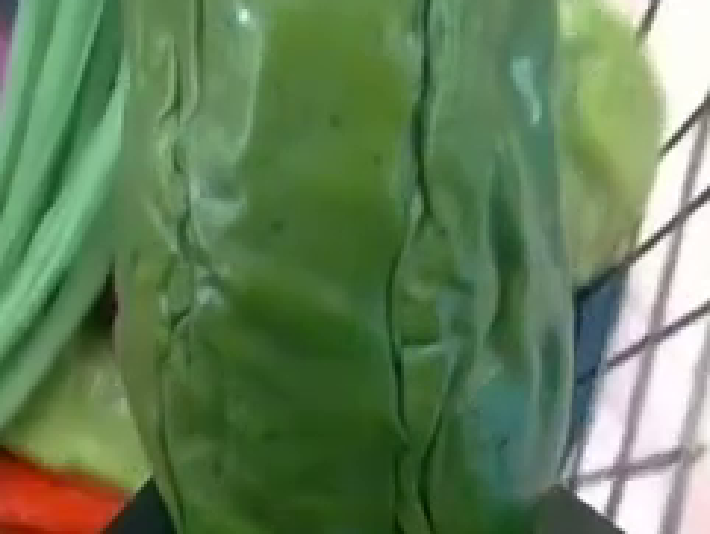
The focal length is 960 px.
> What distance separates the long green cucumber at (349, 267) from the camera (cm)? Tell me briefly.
6.6 centimetres or so.
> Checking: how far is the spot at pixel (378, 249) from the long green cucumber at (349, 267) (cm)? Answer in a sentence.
That's roughly 0.2 centimetres.
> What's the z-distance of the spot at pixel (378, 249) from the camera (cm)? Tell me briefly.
Around 6.6 centimetres.
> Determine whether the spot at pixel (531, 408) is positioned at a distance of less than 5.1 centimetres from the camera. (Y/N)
N
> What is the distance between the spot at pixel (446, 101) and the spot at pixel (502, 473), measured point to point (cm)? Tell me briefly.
Around 2.9 centimetres.
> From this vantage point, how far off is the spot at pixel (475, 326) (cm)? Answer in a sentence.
It's 7.0 centimetres away.
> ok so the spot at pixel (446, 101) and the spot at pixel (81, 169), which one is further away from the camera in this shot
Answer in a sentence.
The spot at pixel (81, 169) is further away.
